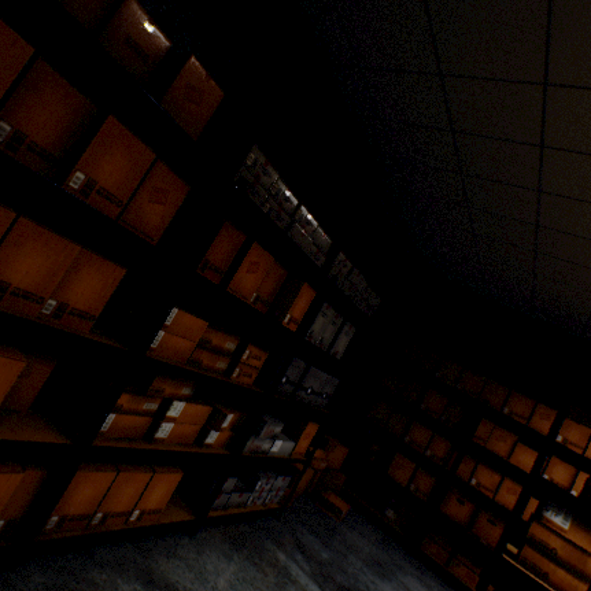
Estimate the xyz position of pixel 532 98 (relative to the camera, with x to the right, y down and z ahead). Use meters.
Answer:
(1.17, -0.99, 2.22)

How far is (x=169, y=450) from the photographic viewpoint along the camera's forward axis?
2.26 m

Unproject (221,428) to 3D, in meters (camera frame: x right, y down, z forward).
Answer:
(-0.45, 0.76, 2.63)

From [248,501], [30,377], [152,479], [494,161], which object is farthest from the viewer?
[248,501]

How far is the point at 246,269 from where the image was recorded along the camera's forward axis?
223 cm

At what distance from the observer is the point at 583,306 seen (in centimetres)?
443

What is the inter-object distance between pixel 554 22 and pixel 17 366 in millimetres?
2402

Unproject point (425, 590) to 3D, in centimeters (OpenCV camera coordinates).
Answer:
(113, 261, 441)

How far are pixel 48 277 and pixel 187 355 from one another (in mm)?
900

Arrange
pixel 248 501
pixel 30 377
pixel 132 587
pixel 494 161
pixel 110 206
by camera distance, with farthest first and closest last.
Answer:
pixel 248 501 → pixel 494 161 → pixel 132 587 → pixel 30 377 → pixel 110 206

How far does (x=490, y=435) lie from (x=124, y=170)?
5.05m

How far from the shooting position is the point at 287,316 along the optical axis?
2.61 metres

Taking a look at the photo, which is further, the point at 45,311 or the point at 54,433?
the point at 54,433

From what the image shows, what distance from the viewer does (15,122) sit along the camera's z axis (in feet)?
3.71

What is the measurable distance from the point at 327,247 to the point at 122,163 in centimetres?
170

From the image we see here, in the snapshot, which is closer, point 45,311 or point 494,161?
point 45,311

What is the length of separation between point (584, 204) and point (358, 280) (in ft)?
4.90

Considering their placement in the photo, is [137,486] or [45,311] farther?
[137,486]

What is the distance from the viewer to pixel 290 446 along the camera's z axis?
11.6 feet

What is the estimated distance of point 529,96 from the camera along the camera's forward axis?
221cm

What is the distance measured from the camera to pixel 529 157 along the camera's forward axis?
267cm

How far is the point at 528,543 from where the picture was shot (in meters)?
2.39

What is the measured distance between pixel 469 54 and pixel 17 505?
280cm
